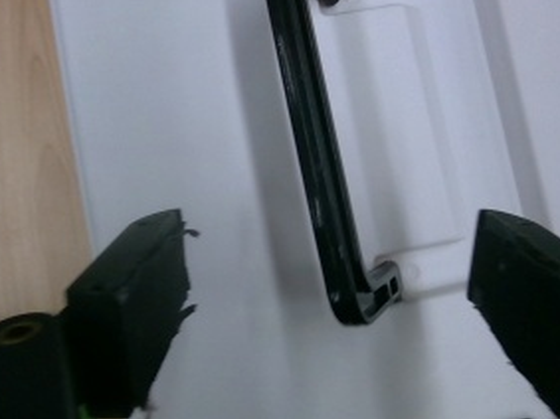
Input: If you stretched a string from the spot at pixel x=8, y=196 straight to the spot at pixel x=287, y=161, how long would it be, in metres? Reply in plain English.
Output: Measured in 3D, the distance from the spot at pixel x=8, y=196 to the spot at pixel x=287, y=161 is 0.217 m.
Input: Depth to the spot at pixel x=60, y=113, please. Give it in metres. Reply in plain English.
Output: The spot at pixel x=60, y=113 appears at a camera distance of 0.277 m.
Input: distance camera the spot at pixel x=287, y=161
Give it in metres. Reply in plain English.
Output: Looking through the camera, the spot at pixel x=287, y=161 is about 0.140 m away.
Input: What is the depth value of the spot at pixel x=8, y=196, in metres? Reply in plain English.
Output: In camera coordinates, the spot at pixel x=8, y=196 has a depth of 0.273 m.
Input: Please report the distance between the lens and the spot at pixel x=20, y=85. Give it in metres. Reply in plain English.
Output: The camera sees the spot at pixel x=20, y=85 at a depth of 0.277 m.
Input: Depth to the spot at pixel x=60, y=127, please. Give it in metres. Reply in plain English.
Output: The distance between the lens and the spot at pixel x=60, y=127 is 0.277 m.
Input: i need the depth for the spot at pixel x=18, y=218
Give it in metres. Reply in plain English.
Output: Measured from the camera, the spot at pixel x=18, y=218 is 0.272 m away.
